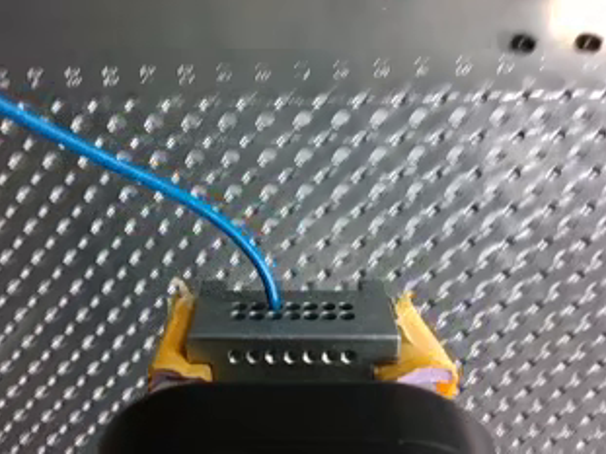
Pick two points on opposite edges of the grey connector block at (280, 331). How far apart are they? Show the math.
Real size ~ 4.3 cm
Endpoints: (188, 331), (396, 331)
Size in pixels = 396 - 188 = 208 px
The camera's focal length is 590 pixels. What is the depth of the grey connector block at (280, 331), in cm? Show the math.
Depth = focal length * real size / size in pixels = 590 * 4.3 / 208 = 12.2 cm
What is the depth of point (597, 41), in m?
0.279
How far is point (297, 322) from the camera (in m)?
0.125
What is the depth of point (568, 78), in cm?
28.7
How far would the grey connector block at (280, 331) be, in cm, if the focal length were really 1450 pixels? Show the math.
Depth = focal length * real size / size in pixels = 1450 * 4.3 / 208 = 30.0 cm
